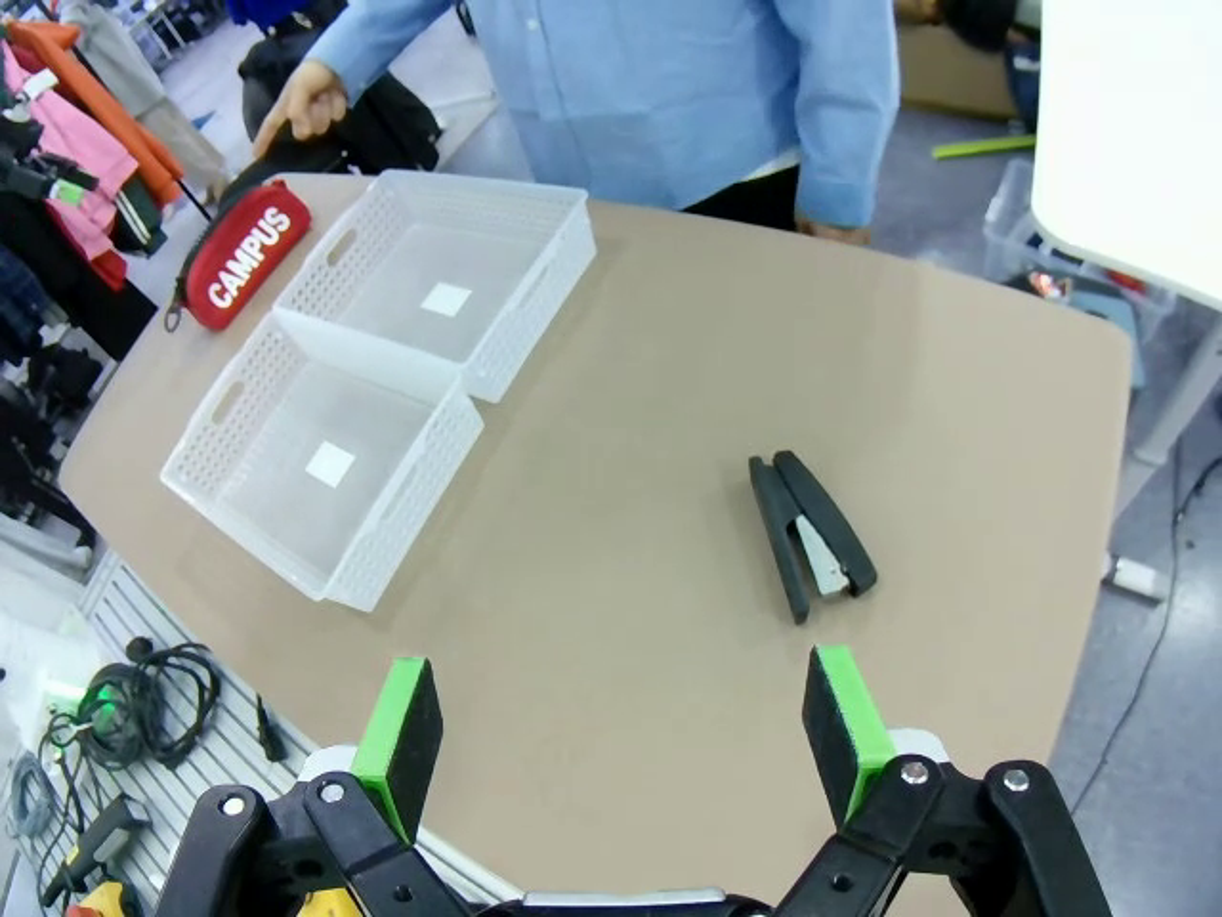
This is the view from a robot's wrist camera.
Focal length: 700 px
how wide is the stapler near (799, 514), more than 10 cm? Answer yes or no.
No.
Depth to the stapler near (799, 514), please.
It's about 46.5 cm away.
